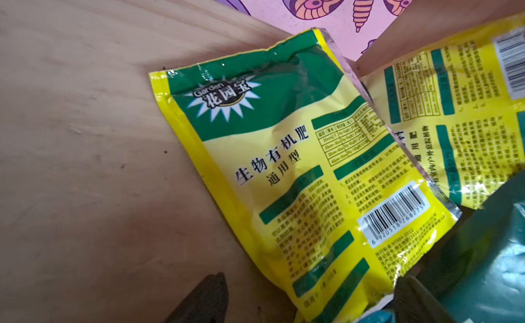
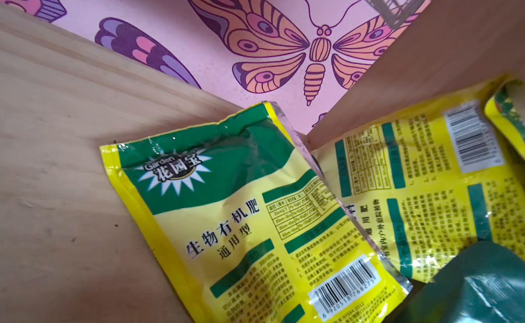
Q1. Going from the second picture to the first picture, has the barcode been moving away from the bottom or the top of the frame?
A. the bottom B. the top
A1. A.

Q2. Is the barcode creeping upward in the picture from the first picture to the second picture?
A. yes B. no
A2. B.

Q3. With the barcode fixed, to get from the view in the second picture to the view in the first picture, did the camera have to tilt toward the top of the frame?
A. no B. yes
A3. A.

